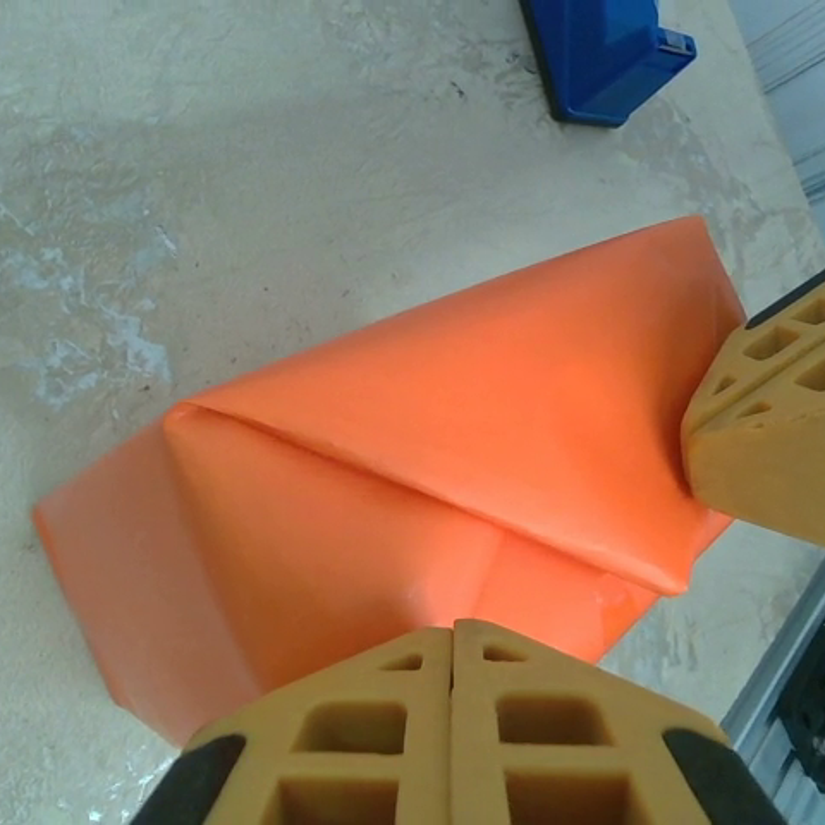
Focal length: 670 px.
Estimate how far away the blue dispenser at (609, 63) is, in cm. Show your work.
Physical size ≈ 8.4 cm
Edge pixels: (538, 63), (690, 63)
Apparent size = 690 - 538 = 152 px
Distance = focal length · physical size / apparent size = 670 · 8.4 / 152 = 37.0 cm
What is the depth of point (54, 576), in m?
0.199
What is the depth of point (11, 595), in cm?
19.3
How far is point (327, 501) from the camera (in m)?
0.090
